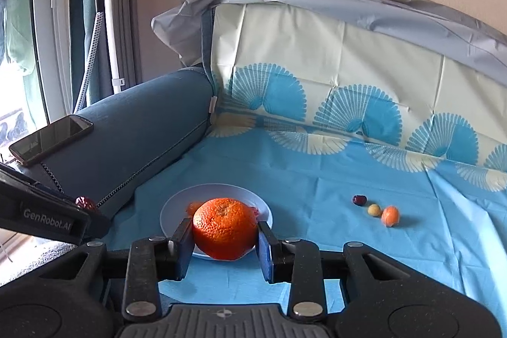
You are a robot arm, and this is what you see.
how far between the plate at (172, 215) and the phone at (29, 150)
Approx. 278 mm.
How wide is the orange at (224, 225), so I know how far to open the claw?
Approx. 30 mm.
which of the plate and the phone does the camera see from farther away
The plate.
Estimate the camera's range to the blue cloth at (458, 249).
Approx. 402 mm.
